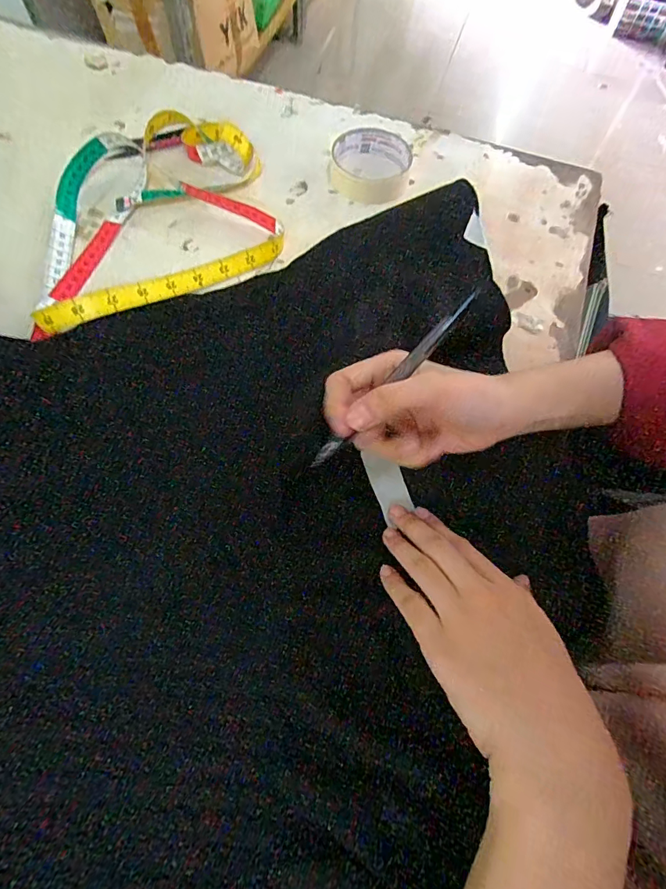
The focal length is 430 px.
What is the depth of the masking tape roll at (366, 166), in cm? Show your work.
Edge pixels: (330, 165), (411, 165)
Actual span ~ 8.4 cm
Span in pixels = 411 - 330 = 81 px
Depth = focal length * actual span / span in pixels = 430 * 8.4 / 81 = 44.6 cm
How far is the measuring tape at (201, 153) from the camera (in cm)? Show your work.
Edge pixels: (33, 313), (283, 237)
Actual span ~ 23.9 cm
Span in pixels = sqrt((283 - 33)**2 + (313 - 237)**2) = 261 px
Depth = focal length * actual span / span in pixels = 430 * 23.9 / 261 = 39.4 cm
